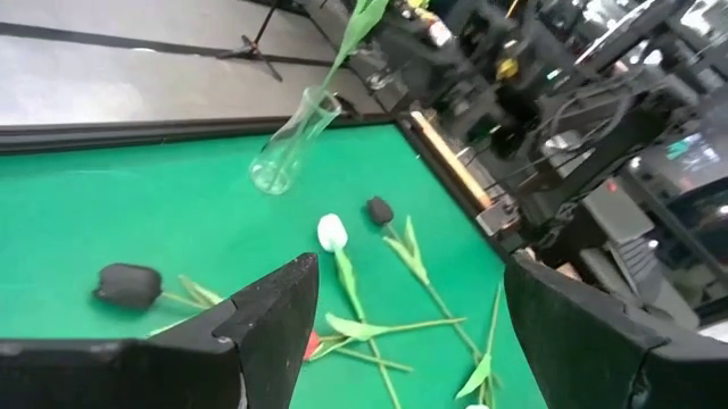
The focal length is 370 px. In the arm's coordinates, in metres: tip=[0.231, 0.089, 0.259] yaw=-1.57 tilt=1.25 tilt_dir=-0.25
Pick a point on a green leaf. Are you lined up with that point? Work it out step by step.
Green leaf: at (360, 331)
Spot straight below the gripper: below the picture
Offset right in the picture ≈ 0.160 m
Offset up in the picture ≈ 0.137 m
Picture right, in the arm's axes = (cos(yaw), sin(yaw)) = (cos(-1.57), sin(-1.57)) = (0.001, -1.000)
Picture up, in the arm's axes = (-sin(yaw), cos(yaw)) = (1.000, 0.001)
Move = offset right × picture right + offset up × picture up = 0.160 × (0.001, -1.000) + 0.137 × (1.000, 0.001) = (0.137, -0.160) m
New position = tip + move = (0.231, 0.089) + (0.137, -0.160) = (0.368, -0.071) m
Distance to move = √(0.137² + (-0.160)²) = 0.211 m
Lined up (within 0.02 m)? 0.211 ≥ 0.02, so no
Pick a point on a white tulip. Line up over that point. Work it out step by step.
White tulip: at (332, 232)
Spot straight below the gripper: below the picture
Offset right in the picture ≈ 0.113 m
Offset up in the picture ≈ 0.262 m
Picture right, in the arm's axes = (cos(yaw), sin(yaw)) = (cos(-1.57), sin(-1.57)) = (0.001, -1.000)
Picture up, in the arm's axes = (-sin(yaw), cos(yaw)) = (1.000, 0.001)
Move = offset right × picture right + offset up × picture up = 0.113 × (0.001, -1.000) + 0.262 × (1.000, 0.001) = (0.262, -0.113) m
New position = tip + move = (0.231, 0.089) + (0.262, -0.113) = (0.493, -0.024) m
Distance to move = √(0.262² + (-0.113)²) = 0.285 m
Lined up already (within 0.02 m)? 0.285 ≥ 0.02, so no
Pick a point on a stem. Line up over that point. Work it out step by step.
Stem: at (171, 295)
Spot straight below the gripper: below the picture
Offset right in the picture ≈ -0.033 m
Offset up in the picture ≈ 0.123 m
Picture right, in the arm's axes = (cos(yaw), sin(yaw)) = (cos(-1.57), sin(-1.57)) = (0.001, -1.000)
Picture up, in the arm's axes = (-sin(yaw), cos(yaw)) = (1.000, 0.001)
Move = offset right × picture right + offset up × picture up = -0.033 × (0.001, -1.000) + 0.123 × (1.000, 0.001) = (0.123, 0.033) m
New position = tip + move = (0.231, 0.089) + (0.123, 0.033) = (0.354, 0.122) m
Distance to move = √(0.123² + 0.033²) = 0.127 m
Lined up already (within 0.02 m)? 0.127 ≥ 0.02, so no
